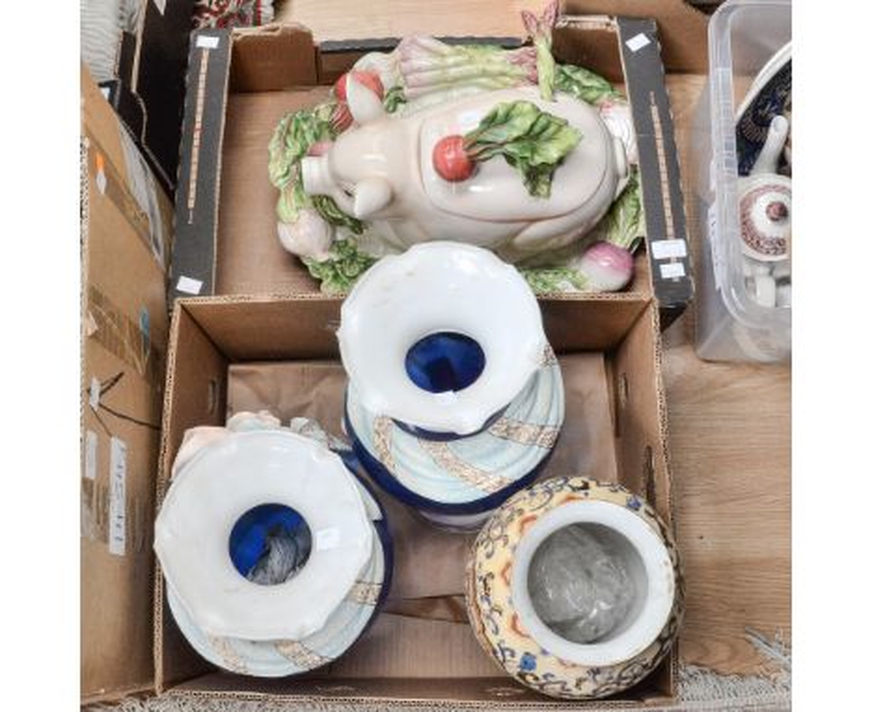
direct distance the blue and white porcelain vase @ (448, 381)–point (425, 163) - 0.7 ft.
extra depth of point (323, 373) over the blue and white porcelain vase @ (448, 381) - 0.7 ft.
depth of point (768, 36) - 5.0 ft.
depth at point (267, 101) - 5.3 ft.
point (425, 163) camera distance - 4.4 ft.
